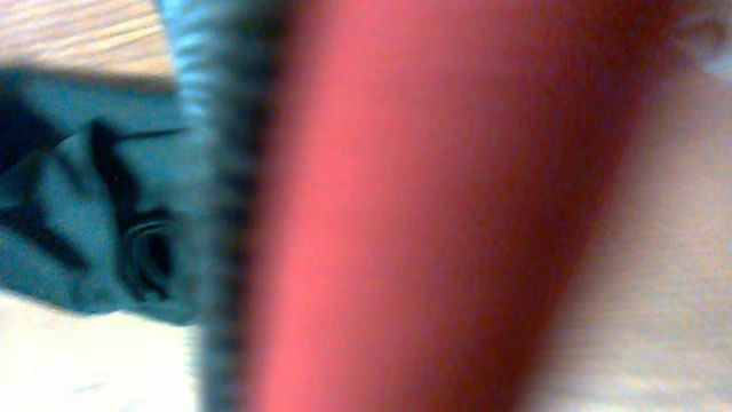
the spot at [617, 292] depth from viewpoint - 19.4 centimetres
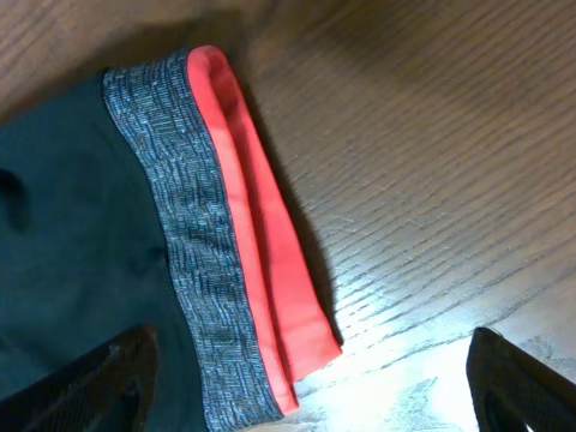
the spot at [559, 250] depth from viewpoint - 17.3 centimetres
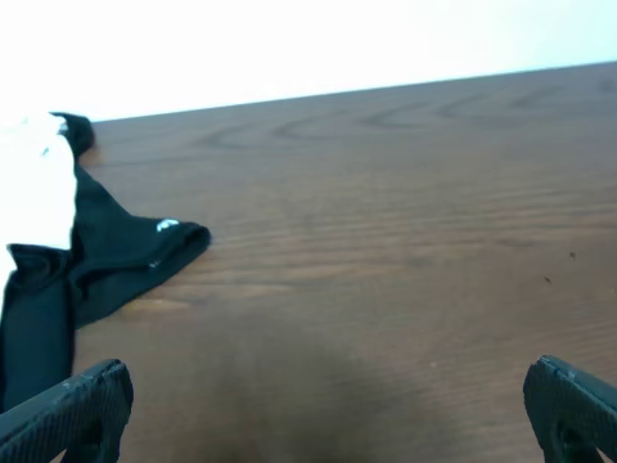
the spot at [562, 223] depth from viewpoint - 33.8 centimetres
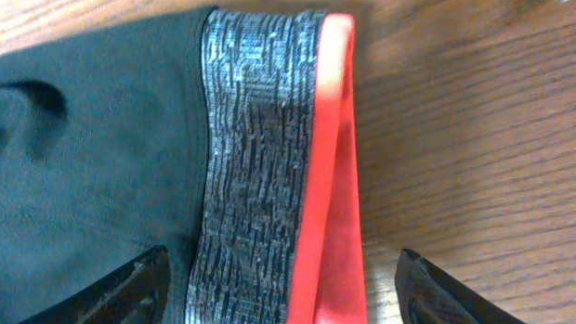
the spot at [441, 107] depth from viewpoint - 11.7 centimetres
